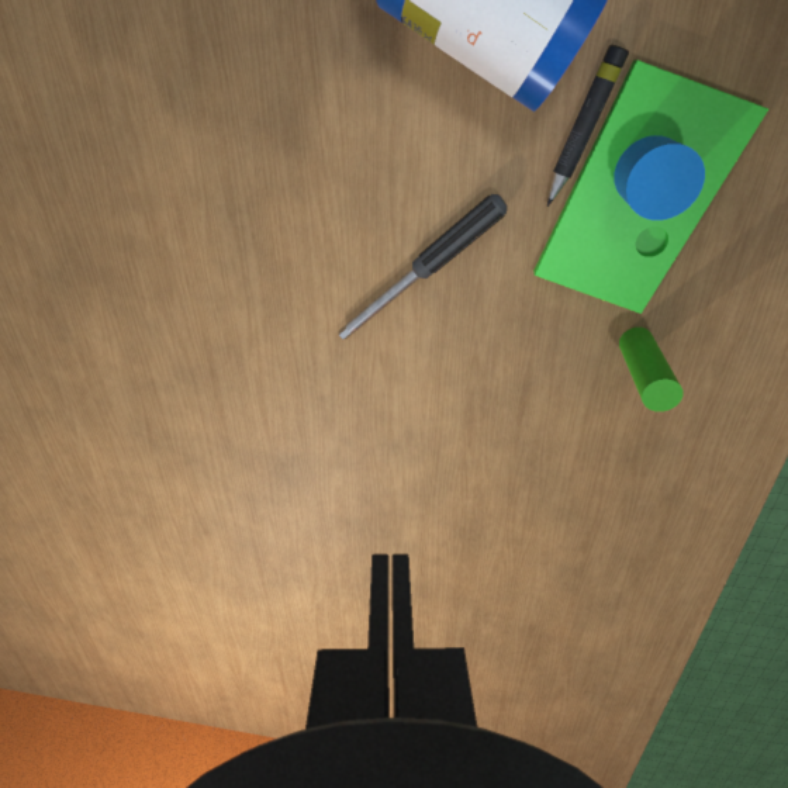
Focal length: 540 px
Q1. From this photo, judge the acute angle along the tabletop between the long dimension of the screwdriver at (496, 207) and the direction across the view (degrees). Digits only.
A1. 43

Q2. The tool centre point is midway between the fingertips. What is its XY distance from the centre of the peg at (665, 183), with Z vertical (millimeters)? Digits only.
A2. 136

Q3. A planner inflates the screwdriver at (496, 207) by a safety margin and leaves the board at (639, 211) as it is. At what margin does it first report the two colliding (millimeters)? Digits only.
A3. 35

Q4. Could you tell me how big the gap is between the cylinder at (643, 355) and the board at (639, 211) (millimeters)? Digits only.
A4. 15

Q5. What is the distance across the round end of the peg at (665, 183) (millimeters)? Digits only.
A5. 41

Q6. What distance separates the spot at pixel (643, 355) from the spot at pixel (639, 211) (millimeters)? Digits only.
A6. 99

